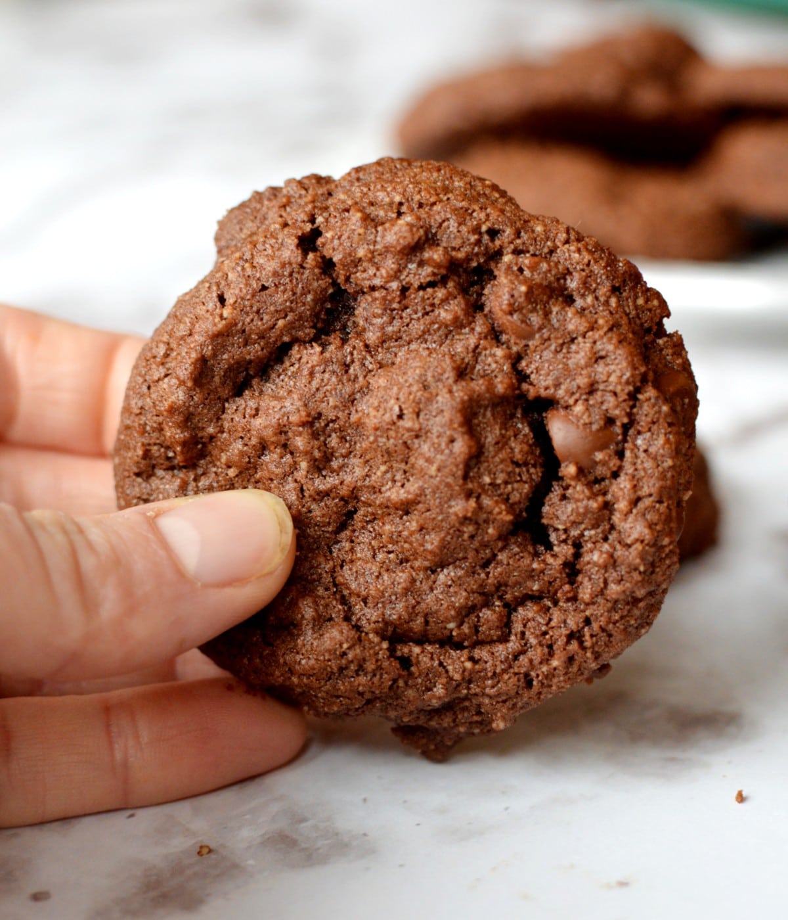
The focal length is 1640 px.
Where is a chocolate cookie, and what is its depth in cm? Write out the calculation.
Location: (423, 444)
Edge pixels: (257, 196), (579, 679)
Size in pixels = √((579 - 257)² + (679 - 196)²) = 580 px
True size ≈ 7.0 cm
Depth = focal length × true size / size in pixels = 1640 × 7.0 / 580 = 19.8 cm
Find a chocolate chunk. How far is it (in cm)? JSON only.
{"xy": [576, 439], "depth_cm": 19.2}
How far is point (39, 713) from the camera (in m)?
0.21
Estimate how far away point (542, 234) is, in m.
0.20
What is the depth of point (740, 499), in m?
0.28
